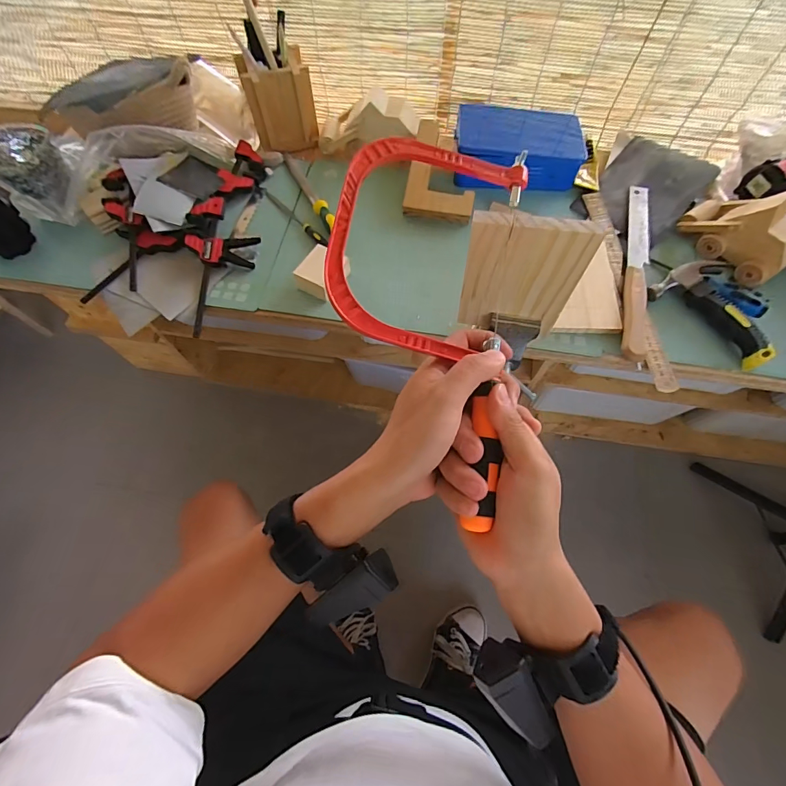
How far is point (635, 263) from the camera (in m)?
0.533
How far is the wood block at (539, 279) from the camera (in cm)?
36.9
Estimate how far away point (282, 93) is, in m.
0.593
